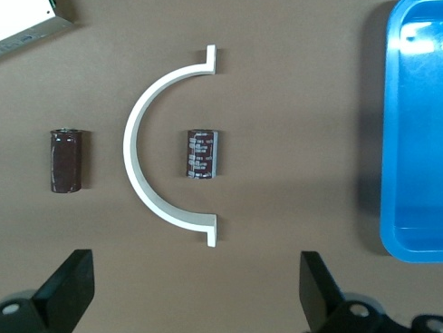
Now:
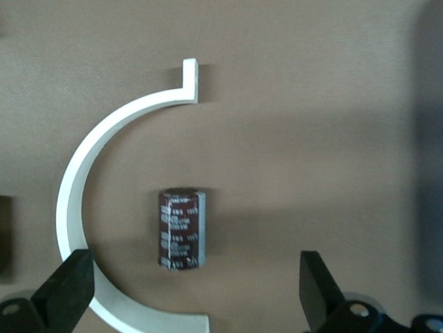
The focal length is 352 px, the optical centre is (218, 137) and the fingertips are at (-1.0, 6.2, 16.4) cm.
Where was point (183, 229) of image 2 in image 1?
[203, 152]
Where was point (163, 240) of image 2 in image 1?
[190, 160]
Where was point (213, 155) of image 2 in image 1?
[223, 109]
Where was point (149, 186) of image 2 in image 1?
[181, 127]
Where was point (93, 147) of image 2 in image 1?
[146, 101]
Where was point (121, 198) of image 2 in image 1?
[162, 134]
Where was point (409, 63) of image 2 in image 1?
[356, 53]
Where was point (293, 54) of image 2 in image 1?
[279, 44]
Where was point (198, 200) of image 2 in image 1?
[213, 136]
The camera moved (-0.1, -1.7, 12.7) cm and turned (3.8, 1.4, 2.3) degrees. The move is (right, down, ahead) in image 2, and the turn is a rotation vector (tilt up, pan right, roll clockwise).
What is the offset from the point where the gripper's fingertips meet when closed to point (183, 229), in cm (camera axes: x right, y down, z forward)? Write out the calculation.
Same point in image 1: (203, 152)
Lens distortion: small
With the camera's turn undone = (203, 152) rotated by (-3.8, -1.4, -2.3) degrees = (195, 176)
Parallax in y = 176 - 229 = -53 px
Pixels from centre = 176 - 137 = 39 px
Depth = (focal length * move down - pixels from centre * move ahead) / parallax = (352 * (-1.7) - 39 * 12.7) / (-53) = (-598.4 - 495.3) / (-53) = -1093.7 / (-53) = 20.6 cm
Right of the camera = (x - centre x) * depth / focal length = (183 - 218) * 20.6 / 352 = -2.0 cm
Down from the camera = (y - centre y) * depth / focal length = (229 - 137) * 20.6 / 352 = 5.4 cm
From the fingertips = (right, down, depth) - fingertips = (-2.0, 5.4, 20.6) - (-1.0, 6.2, 16.4) = (-1.0, -0.8, 4.2) cm
Between the fingers? no
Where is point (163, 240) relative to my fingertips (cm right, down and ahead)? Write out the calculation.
Same point in image 1: (190, 160)
Lens distortion: small
With the camera's turn undone = (190, 160) rotated by (-3.8, -1.4, -2.3) degrees = (183, 185)
Parallax in y = 185 - 240 = -55 px
Pixels from centre = 185 - 137 = 48 px
Depth = (focal length * move down - pixels from centre * move ahead) / parallax = (352 * (-1.7) - 48 * 12.7) / (-55) = (-598.4 - 609.6) / (-55) = -1208 / (-55) = 22.0 cm
Right of the camera = (x - centre x) * depth / focal length = (163 - 218) * 22.0 / 352 = -3.4 cm
Down from the camera = (y - centre y) * depth / focal length = (240 - 137) * 22.0 / 352 = 6.4 cm
From the fingertips = (right, down, depth) - fingertips = (-3.4, 6.4, 22.0) - (-1.0, 6.2, 16.4) = (-2.4, 0.2, 5.6) cm
Between the fingers? no
